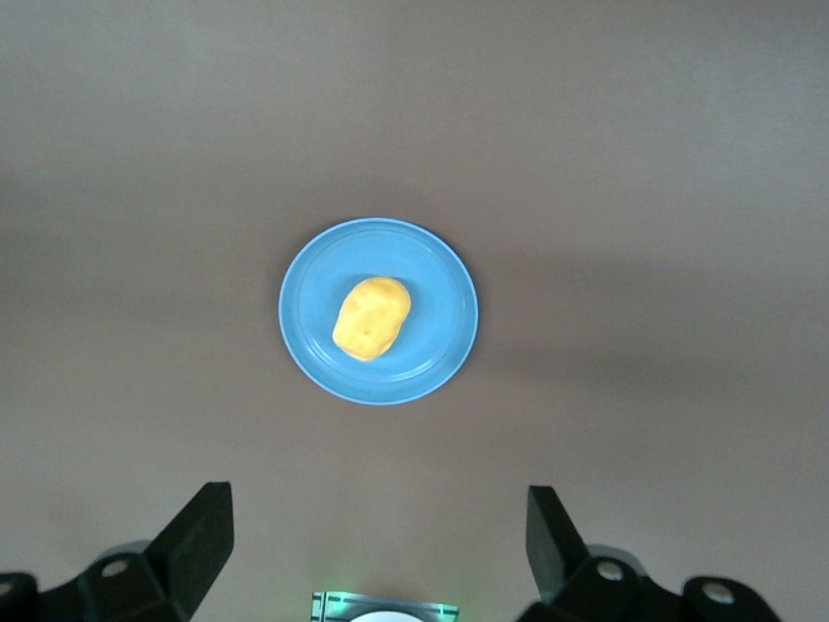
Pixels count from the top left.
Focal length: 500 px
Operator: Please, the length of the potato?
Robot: Approximately 86 mm.
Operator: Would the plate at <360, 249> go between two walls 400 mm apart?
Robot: Yes.
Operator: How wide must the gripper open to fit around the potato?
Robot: About 61 mm.
